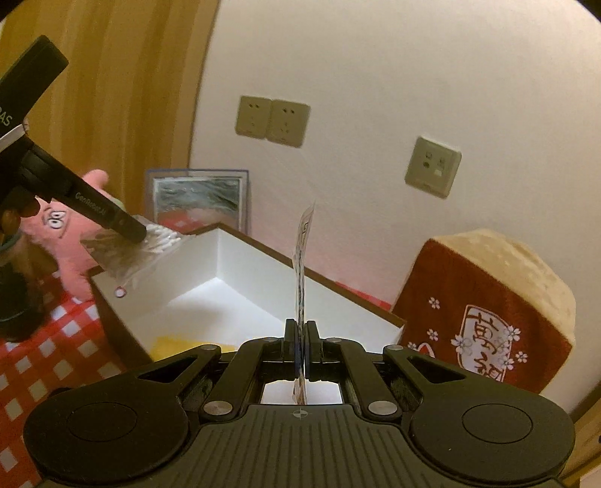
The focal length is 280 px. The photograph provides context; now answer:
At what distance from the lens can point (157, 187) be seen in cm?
49.0

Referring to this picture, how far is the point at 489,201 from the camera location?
40.6cm

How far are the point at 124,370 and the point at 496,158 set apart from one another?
2.170 ft

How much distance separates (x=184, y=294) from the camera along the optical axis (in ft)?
1.503

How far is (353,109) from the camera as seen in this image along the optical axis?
1.503 feet

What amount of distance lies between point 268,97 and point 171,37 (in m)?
0.271

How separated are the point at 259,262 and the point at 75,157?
40.5 cm

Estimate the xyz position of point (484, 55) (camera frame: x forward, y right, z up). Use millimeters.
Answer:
(307, 322, 354)

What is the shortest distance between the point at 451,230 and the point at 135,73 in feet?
2.246

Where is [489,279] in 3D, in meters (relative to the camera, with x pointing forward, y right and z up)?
(0.245, 0.200, -0.021)

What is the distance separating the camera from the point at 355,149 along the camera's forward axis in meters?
0.487

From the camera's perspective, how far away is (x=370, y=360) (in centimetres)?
8.1

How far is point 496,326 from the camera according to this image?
0.783 ft

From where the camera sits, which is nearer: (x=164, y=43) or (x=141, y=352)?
(x=141, y=352)

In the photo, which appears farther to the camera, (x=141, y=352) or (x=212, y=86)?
(x=212, y=86)

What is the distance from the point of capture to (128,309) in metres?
0.365

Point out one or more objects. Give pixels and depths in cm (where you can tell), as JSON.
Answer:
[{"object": "bag", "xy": [132, 248]}, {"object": "flat printed packet", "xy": [299, 263]}, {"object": "dark jar", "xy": [15, 300]}, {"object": "brown cat-print cushion", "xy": [485, 308], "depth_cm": 25.1}]

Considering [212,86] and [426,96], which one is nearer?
[426,96]
